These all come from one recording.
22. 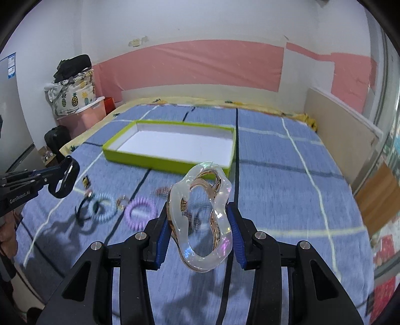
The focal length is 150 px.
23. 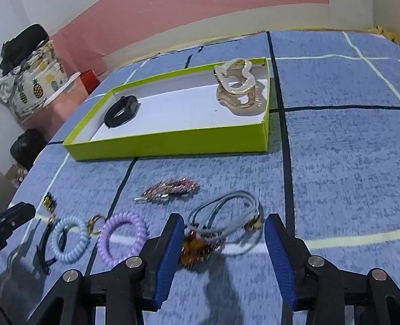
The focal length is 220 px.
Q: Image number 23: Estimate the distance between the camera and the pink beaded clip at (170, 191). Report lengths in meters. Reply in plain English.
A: I'd estimate 0.190m.
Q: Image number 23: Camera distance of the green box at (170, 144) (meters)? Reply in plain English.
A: 0.215m from the camera.
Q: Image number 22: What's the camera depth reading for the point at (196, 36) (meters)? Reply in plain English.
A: I'd say 1.014m.
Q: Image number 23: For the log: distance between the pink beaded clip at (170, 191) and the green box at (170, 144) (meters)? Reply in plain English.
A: Best guess: 0.049m.
